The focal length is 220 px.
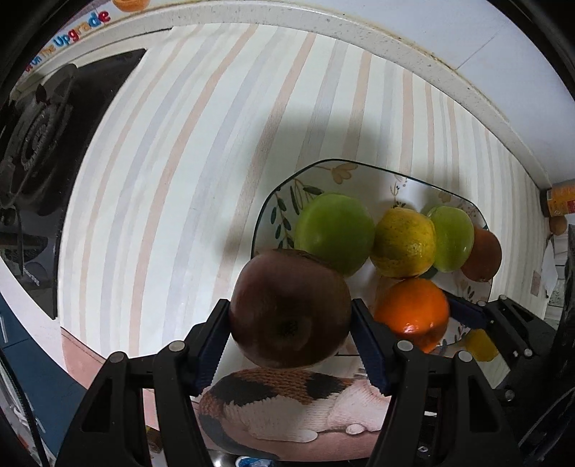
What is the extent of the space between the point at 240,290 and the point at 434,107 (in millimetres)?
324

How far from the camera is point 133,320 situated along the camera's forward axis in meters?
0.17

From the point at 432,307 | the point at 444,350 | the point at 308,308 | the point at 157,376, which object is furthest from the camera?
the point at 444,350

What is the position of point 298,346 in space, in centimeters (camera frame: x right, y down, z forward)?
(0.4, 4.4, 8.8)

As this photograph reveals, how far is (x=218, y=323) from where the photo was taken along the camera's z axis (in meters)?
0.09

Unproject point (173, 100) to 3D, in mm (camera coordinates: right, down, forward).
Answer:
(-126, -156, 178)

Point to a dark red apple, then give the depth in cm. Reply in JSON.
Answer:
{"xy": [290, 309], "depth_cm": 8.7}

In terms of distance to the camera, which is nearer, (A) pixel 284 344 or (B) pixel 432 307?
(A) pixel 284 344

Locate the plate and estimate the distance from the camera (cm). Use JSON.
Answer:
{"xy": [273, 216], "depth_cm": 16.3}

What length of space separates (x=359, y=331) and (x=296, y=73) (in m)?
0.25

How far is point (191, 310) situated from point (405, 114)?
1.025 ft

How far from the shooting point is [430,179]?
20.4 centimetres

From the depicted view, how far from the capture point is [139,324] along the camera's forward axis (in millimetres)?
172

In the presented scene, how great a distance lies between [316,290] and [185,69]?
279 mm

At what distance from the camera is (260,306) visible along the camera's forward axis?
0.289ft

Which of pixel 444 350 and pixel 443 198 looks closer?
pixel 443 198

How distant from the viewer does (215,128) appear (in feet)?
0.60

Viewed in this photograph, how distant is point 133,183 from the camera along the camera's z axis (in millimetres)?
174

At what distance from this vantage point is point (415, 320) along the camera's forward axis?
11.3 cm
